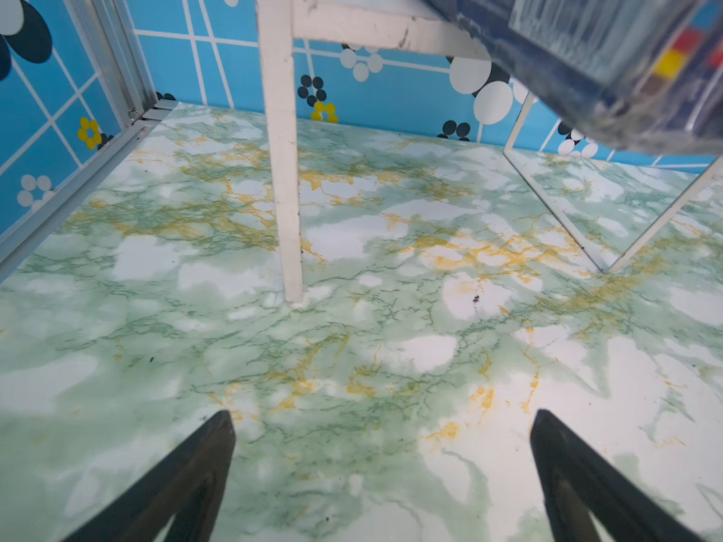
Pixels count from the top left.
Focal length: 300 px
1. Less than 0.7 m from the camera: is that where the surface at (421,219) is?
Yes.
2. Tell me if the surface at (161,59) is farther away than the surface at (486,500).
Yes.
3. does the surface at (406,472) sit closer to the lens than the surface at (555,510) does
No.
4. Measure the surface at (72,468) to the surface at (486,500), straight line. Use a full sentence.
The distance separating the surface at (72,468) and the surface at (486,500) is roughly 0.198 m.
5. Which is farther from the spot the photo was taken from, the surface at (72,468) or the surface at (31,100)? Use a full sentence.
Ranking the surface at (72,468) and the surface at (31,100) by depth, the farther comes out as the surface at (31,100).
